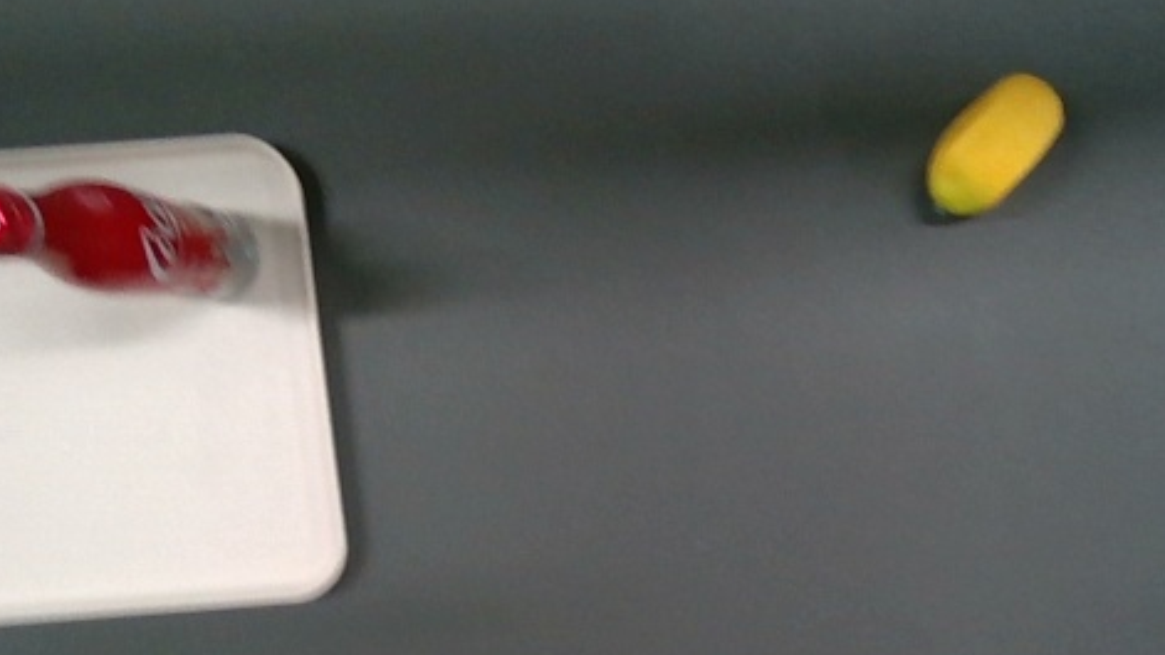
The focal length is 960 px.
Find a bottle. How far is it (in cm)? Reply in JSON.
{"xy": [117, 233], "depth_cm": 41.7}
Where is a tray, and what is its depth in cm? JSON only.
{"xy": [107, 465], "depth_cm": 56.0}
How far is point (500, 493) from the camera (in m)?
0.568
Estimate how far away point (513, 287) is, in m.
0.552
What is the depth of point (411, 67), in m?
0.534
